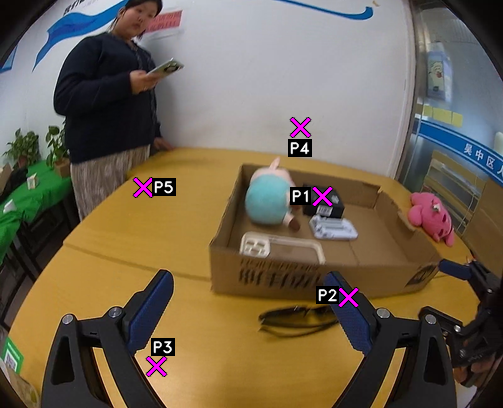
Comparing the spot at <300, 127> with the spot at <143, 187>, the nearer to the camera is the spot at <143, 187>.
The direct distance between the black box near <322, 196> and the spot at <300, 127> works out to 58.5cm.
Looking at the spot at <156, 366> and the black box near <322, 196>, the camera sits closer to the spot at <156, 366>.
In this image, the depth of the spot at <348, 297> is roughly 8.1cm.
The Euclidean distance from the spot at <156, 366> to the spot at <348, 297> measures 22.6cm.
